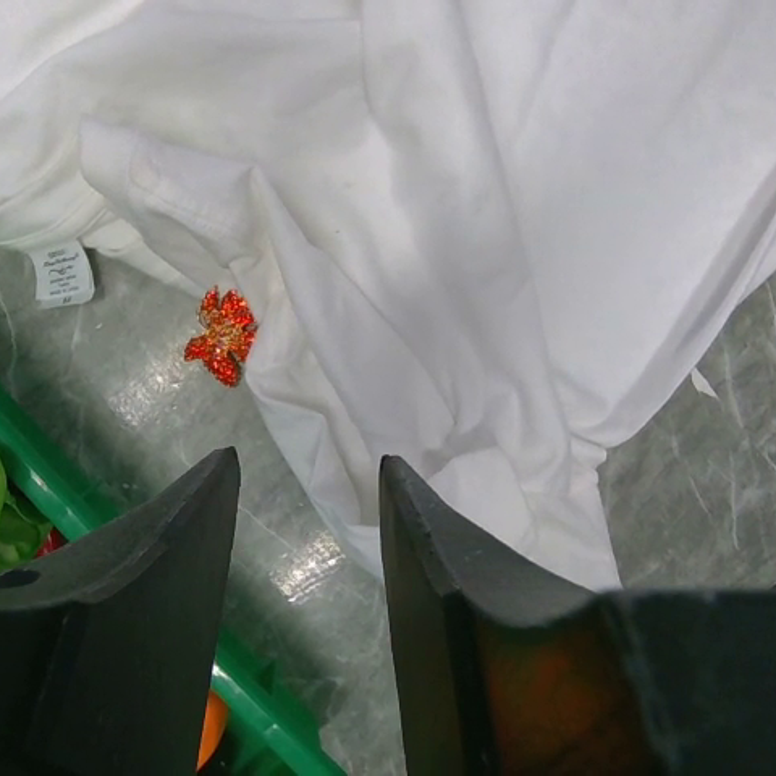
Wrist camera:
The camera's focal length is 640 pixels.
The white garment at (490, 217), left of the hand or right of it?
A. right
B. left
Answer: A
How far away along the pointing direction is the white garment from the gripper fingertips?
A. 0.47 m
B. 0.27 m
C. 0.82 m
D. 0.15 m
Answer: D
